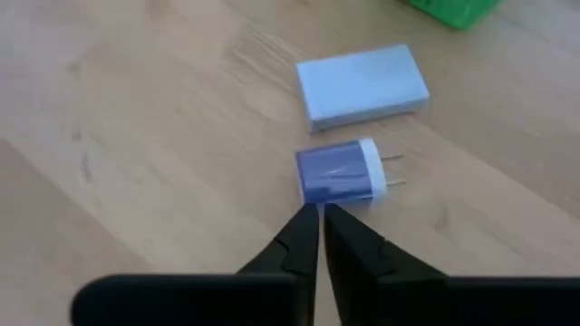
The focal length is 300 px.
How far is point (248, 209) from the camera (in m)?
0.14
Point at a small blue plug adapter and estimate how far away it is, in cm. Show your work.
Location: (342, 174)
Opposite edges: (301, 180), (382, 165)
Size in the image = sqrt((382 - 301)^2 + (180 - 165)^2) = 82 px
Actual size: about 3.5 cm
Distance = focal length * actual size / size in the image = 300 * 3.5 / 82 = 12.8 cm
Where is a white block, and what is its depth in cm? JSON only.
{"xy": [363, 86], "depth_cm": 14.6}
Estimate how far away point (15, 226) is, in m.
0.14
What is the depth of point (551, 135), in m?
0.16
